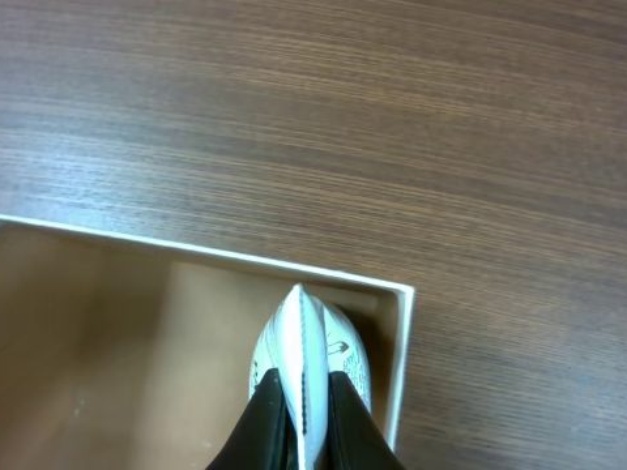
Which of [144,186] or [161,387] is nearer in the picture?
[161,387]

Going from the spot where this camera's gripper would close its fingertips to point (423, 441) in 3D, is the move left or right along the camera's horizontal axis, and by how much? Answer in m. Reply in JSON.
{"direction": "right", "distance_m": 0.066}

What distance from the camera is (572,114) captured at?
0.283 meters

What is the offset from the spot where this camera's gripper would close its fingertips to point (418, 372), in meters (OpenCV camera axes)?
(0.064, 0.050, 0.164)

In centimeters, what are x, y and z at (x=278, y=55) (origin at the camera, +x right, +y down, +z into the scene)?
(-2.4, -12.6, 29.5)

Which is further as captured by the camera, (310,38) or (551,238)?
(310,38)

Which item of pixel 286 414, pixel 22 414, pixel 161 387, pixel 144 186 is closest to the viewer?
pixel 286 414

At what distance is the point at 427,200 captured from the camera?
0.906 feet

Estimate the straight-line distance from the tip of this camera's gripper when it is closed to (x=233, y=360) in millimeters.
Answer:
179

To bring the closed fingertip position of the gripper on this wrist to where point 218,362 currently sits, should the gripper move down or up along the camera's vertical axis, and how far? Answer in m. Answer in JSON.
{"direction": "down", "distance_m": 0.044}

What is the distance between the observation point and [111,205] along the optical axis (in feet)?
0.923

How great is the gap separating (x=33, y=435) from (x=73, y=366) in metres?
0.040

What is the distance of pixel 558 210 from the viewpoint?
0.273 meters

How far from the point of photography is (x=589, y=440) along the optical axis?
250mm

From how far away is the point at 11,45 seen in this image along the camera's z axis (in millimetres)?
303

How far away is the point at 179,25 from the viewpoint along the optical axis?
30.1cm

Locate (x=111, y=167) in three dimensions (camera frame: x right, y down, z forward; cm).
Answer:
(-13.6, -4.5, 28.5)

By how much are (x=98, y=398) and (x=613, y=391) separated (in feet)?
1.031

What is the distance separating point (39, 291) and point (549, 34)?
1.175ft

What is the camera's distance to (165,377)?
0.261 metres

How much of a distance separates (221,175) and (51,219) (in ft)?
0.382

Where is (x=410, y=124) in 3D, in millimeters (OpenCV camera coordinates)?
(66, -74, 285)

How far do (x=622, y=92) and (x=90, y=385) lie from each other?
1.304ft

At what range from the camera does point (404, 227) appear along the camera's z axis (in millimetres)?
274

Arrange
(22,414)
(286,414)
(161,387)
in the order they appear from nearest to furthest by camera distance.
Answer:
(286,414) → (22,414) → (161,387)

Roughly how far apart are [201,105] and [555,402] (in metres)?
0.297

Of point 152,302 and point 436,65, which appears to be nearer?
point 152,302
